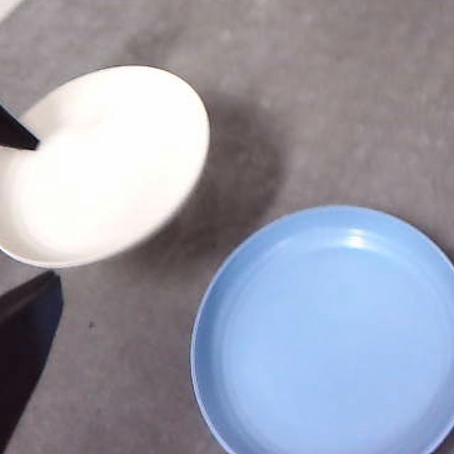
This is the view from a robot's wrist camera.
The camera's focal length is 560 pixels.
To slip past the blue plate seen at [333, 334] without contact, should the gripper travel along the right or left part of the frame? left
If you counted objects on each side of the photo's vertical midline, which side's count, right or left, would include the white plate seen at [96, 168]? left
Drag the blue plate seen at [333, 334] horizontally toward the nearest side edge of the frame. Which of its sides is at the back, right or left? left
